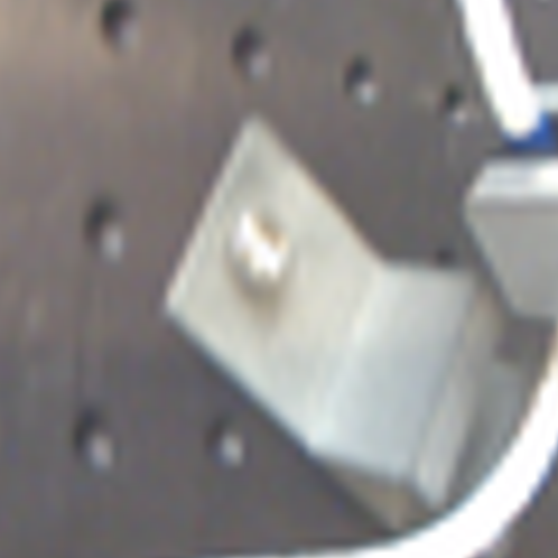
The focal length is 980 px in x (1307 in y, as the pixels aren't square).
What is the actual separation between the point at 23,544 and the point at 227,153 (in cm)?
5.8

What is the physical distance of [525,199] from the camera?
0.13 metres

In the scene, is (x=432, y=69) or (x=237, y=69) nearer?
(x=237, y=69)

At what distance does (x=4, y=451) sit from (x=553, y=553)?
130mm

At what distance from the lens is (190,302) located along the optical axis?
0.506 ft

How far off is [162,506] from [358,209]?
0.05 metres

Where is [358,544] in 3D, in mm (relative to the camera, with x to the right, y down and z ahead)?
(15, 37, 180)

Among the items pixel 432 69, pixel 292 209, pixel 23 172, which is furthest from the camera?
pixel 432 69

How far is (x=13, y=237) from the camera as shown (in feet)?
0.46

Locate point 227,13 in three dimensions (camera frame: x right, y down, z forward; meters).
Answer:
(-0.009, -0.033, 0.159)

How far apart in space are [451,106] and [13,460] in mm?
103

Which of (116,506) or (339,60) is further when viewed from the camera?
(339,60)

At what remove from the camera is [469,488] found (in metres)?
0.18

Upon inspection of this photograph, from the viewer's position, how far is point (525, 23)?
0.662 ft

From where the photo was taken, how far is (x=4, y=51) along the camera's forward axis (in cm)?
13.7

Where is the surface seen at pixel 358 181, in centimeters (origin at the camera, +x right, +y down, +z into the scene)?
(1.4, -1.3, 17.6)

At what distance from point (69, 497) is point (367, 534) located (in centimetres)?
6.1

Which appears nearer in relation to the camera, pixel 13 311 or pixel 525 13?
pixel 13 311

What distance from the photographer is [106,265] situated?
14.8 centimetres

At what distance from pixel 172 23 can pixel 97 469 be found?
0.05 meters

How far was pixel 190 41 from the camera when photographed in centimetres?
15.5

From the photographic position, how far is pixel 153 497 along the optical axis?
15.4 centimetres

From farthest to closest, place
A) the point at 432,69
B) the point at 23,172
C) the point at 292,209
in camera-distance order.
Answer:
the point at 432,69
the point at 292,209
the point at 23,172
